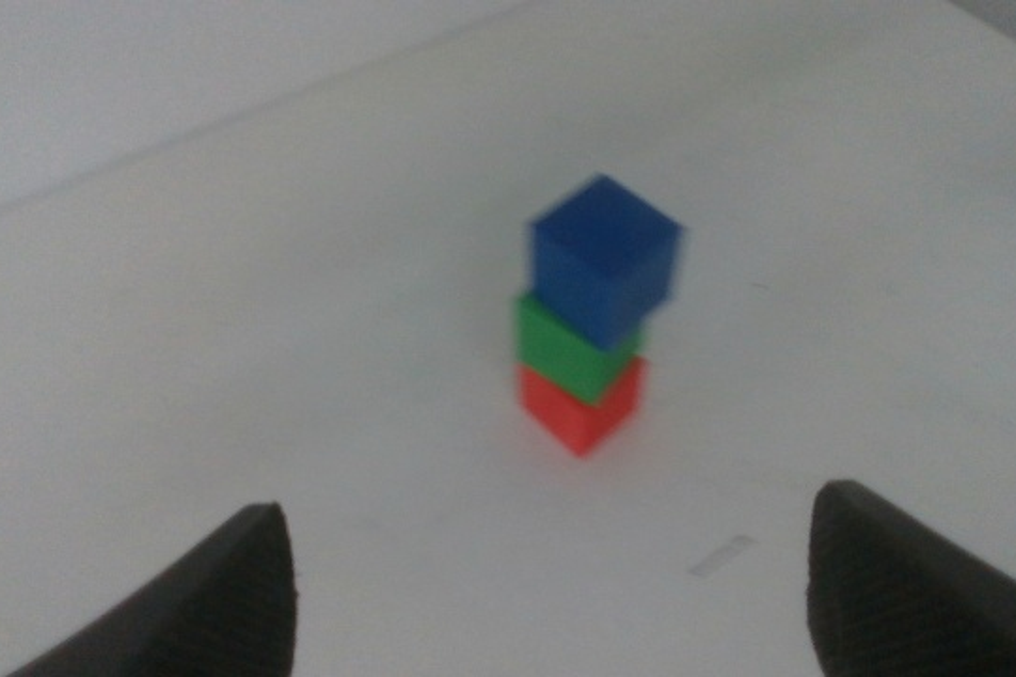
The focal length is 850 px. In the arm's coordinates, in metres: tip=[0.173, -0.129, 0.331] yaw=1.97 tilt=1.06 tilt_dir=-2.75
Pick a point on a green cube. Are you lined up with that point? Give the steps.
Green cube: pixel (559, 354)
Going straight down, the gripper lands: below the image
Error right in the image ≈ 0.008 m
Error up in the image ≈ 0.215 m
Image right, in the arm's axes = (cos(yaw), sin(yaw)) = (cos(1.97), sin(1.97)) = (-0.389, 0.921)
Image up, in the arm's axes = (-sin(yaw), cos(yaw)) = (-0.921, -0.389)
Move = error right · image right + error up · image up = 0.008 · (-0.389, 0.921) + 0.215 · (-0.921, -0.389) = (-0.201, -0.076) m
New position = tip + move = (0.173, -0.129) + (-0.201, -0.076) = (-0.028, -0.205) m
Length of the move = √((-0.201)² + (-0.076)²) = 0.215 m
Lined up (within 0.02 m)? 0.215 ≥ 0.02, so no
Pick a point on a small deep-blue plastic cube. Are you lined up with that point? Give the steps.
Small deep-blue plastic cube: pixel (604, 237)
Going straight down, the gripper lands: below the image
Error right in the image ≈ 0.029 m
Error up in the image ≈ 0.223 m
Image right, in the arm's axes = (cos(yaw), sin(yaw)) = (cos(1.97), sin(1.97)) = (-0.389, 0.921)
Image up, in the arm's axes = (-sin(yaw), cos(yaw)) = (-0.921, -0.389)
Move = error right · image right + error up · image up = 0.029 · (-0.389, 0.921) + 0.223 · (-0.921, -0.389) = (-0.217, -0.060) m
New position = tip + move = (0.173, -0.129) + (-0.217, -0.060) = (-0.044, -0.189) m
Length of the move = √((-0.217)² + (-0.060)²) = 0.225 m
Lined up (within 0.02 m)? 0.225 ≥ 0.02, so no
